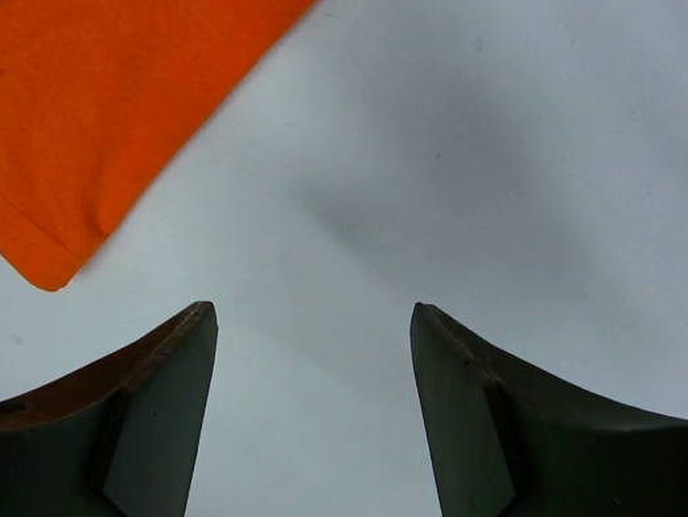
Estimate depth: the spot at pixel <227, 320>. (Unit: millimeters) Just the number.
235
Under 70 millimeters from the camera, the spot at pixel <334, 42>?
Nope.
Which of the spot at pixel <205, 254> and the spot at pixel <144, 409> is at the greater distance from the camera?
spot at pixel <205, 254>
